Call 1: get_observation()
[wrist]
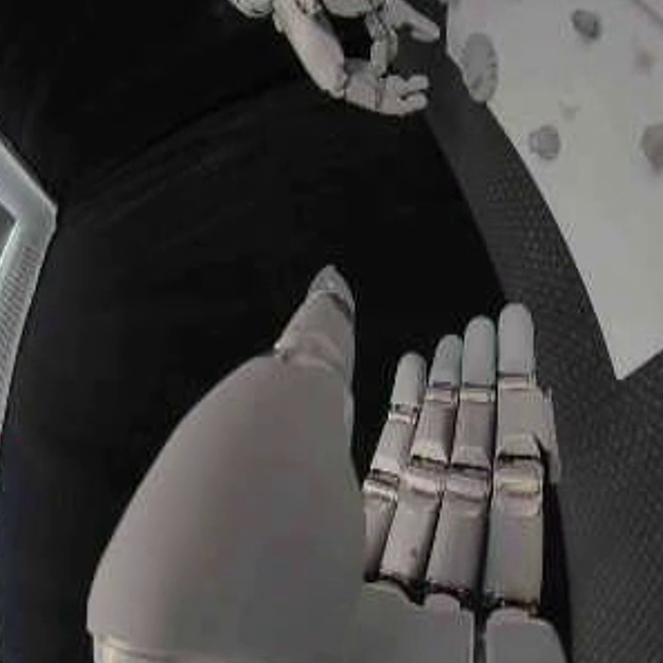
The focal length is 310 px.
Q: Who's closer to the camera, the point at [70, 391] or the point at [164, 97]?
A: the point at [70, 391]
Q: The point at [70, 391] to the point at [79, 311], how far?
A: 0.304 metres
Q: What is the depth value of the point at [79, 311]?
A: 1.012 metres
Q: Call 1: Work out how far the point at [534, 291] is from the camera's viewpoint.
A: 0.266 metres
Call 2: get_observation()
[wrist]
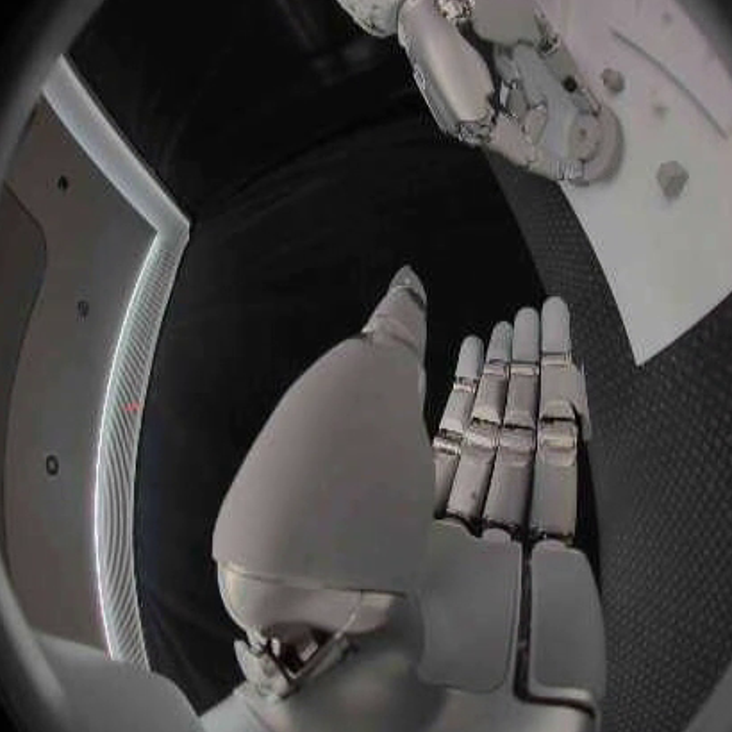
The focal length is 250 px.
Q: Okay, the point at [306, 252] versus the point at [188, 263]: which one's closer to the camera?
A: the point at [306, 252]
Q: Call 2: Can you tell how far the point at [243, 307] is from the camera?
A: 1.030 metres
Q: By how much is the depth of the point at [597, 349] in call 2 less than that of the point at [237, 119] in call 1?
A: 1.096 metres
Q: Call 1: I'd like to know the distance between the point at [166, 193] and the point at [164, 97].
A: 0.444 metres
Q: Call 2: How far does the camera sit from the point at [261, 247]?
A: 1.126 metres
